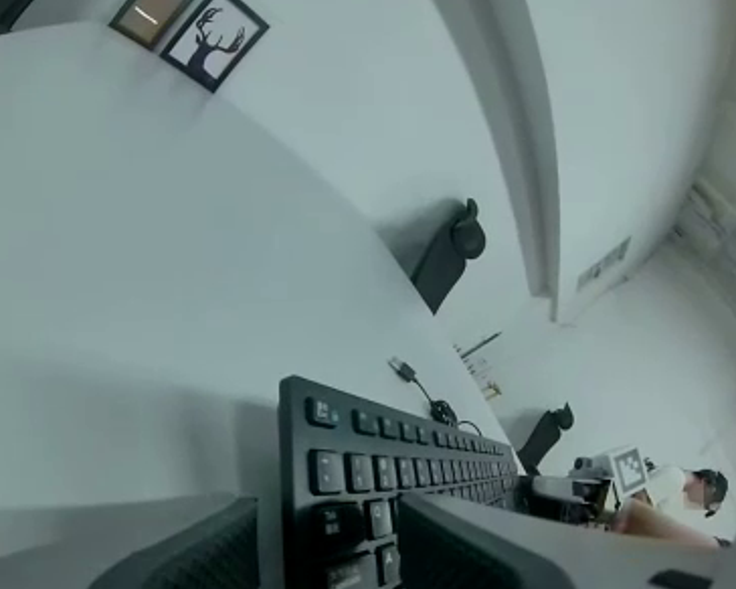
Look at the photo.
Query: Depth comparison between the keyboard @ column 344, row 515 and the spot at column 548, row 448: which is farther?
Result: the spot at column 548, row 448
